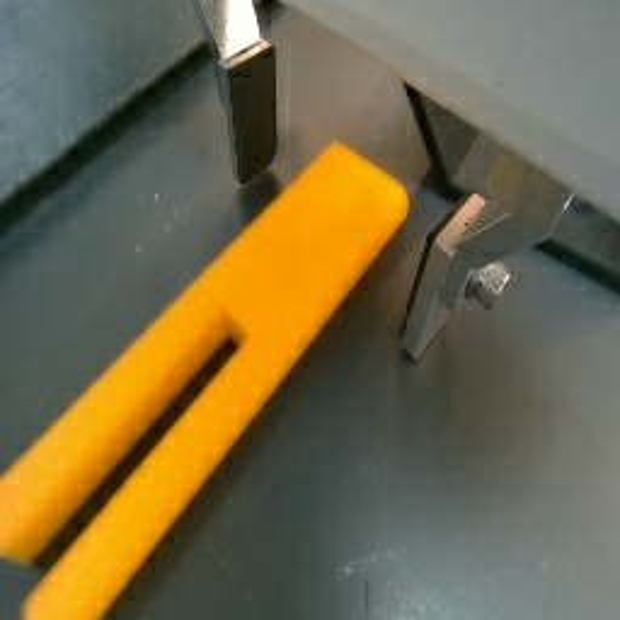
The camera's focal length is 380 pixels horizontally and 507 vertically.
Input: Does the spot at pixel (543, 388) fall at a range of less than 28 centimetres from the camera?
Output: yes
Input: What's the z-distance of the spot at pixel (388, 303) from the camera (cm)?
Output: 14.1 centimetres or so.
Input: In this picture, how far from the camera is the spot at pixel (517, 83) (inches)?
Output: The spot at pixel (517, 83) sits about 2.1 inches away.
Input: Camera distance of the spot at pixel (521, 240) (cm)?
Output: Approximately 8.6 centimetres.
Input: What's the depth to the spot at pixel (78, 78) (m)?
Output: That's 0.176 metres.
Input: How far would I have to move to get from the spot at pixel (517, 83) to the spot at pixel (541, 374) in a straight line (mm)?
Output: Estimated: 96 millimetres.
